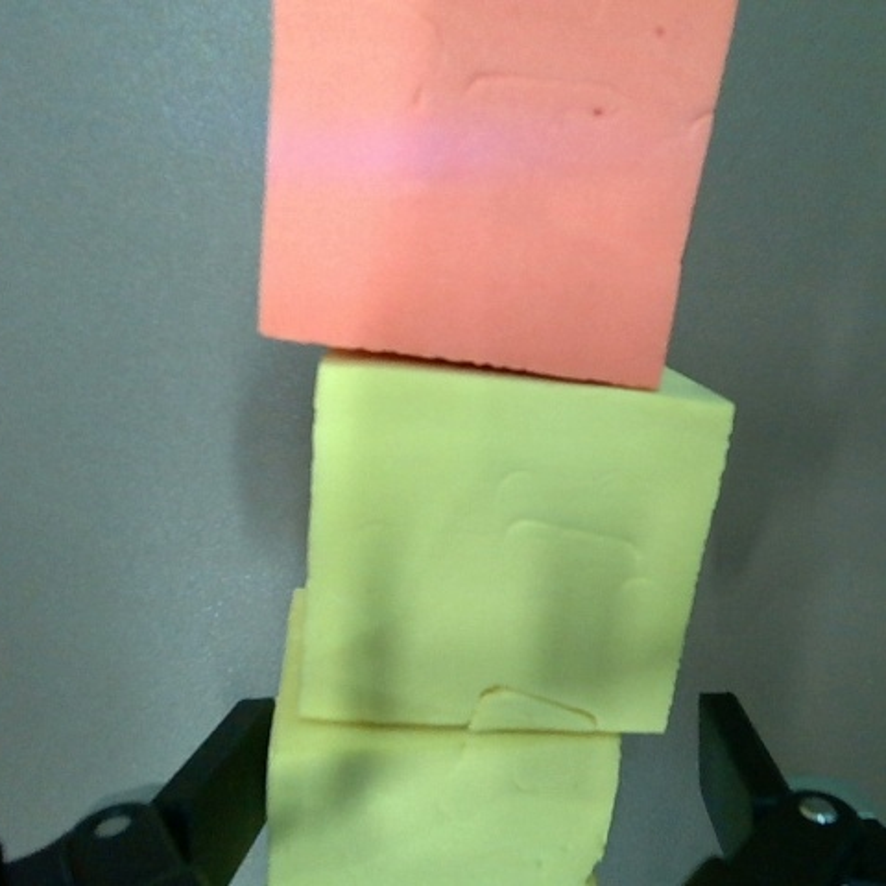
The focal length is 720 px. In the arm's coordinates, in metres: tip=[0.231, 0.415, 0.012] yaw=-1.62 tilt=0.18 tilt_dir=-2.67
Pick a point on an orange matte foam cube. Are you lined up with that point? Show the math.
Orange matte foam cube: pixel (486, 161)
Going straight down, the gripper lands at: (490, 706)
Error right in the picture ≈ 0.002 m
Error up in the picture ≈ 0.113 m
Picture right, in the arm's axes = (cos(yaw), sin(yaw)) = (cos(-1.62), sin(-1.62)) = (-0.049, -0.999)
Picture up, in the arm's axes = (-sin(yaw), cos(yaw)) = (0.999, -0.049)
Move = error right × picture right + error up × picture up = 0.002 × (-0.049, -0.999) + 0.113 × (0.999, -0.049) = (0.113, -0.008) m
Goal = tip + move = (0.231, 0.415) + (0.113, -0.008) = (0.344, 0.407) m
Distance to move = √(0.113² + (-0.008)²) = 0.113 m
Lined up (within 0.02 m)? 0.113 ≥ 0.02, so no
